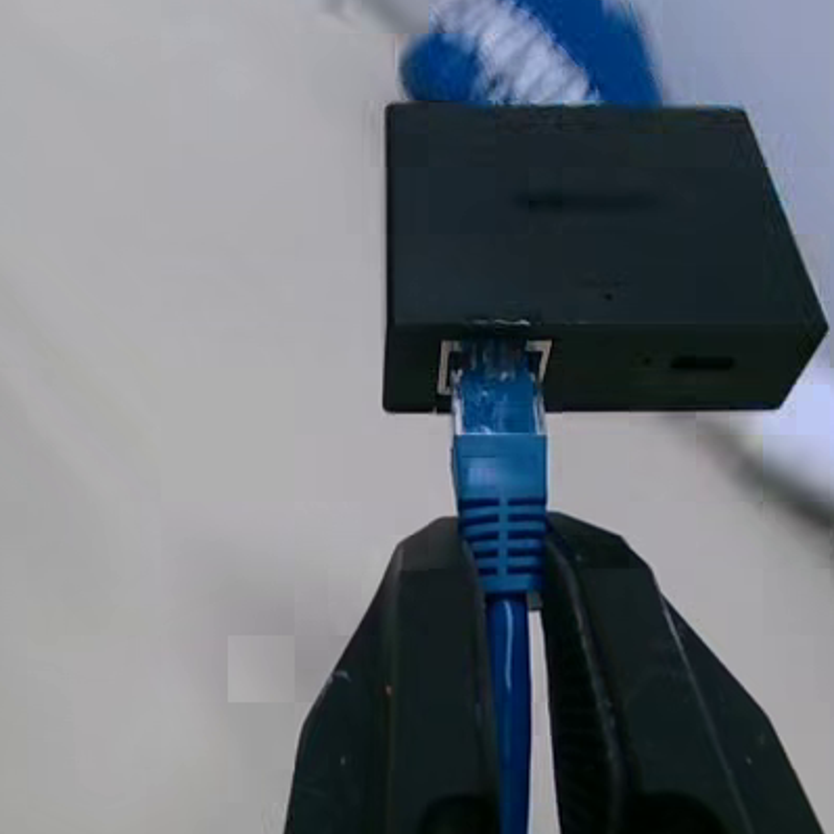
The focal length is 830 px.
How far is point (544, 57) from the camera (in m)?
0.477
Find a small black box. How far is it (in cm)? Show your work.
Location: (611, 237)
Edge pixels: (387, 258), (799, 258)
Apparent size = 799 − 387 = 412 px
Actual size ≈ 5.4 cm
Depth = focal length × actual size / apparent size = 830 × 5.4 / 412 = 10.9 cm
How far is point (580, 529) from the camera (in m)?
0.091
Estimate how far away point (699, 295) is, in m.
0.103
